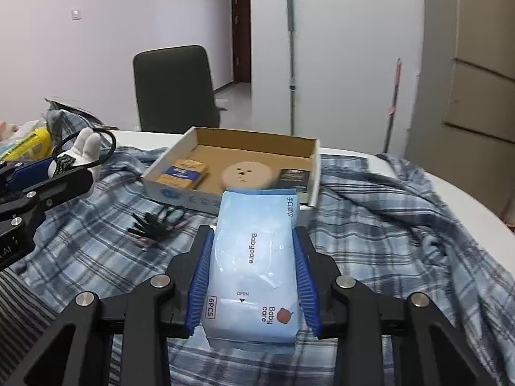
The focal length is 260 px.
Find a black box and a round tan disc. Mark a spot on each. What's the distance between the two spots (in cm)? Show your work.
Black box: pixel (294, 178), depth ~ 35.9 cm
Round tan disc: pixel (248, 174), depth ~ 39.3 cm
Difference across the image ~ 6.5 cm
Depth difference = 39.3 - 35.9 = 3.4 cm
Straight-line distance = sqrt(difference across the image**2 + depth difference**2) = sqrt(6.5**2 + 3.4**2) = 7.3 cm
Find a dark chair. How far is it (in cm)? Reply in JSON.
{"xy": [175, 89], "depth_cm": 111.2}
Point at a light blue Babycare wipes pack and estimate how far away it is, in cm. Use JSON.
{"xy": [254, 264], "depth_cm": 10.4}
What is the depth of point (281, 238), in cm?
11.3
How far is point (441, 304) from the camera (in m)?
0.18
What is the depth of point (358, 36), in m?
1.13
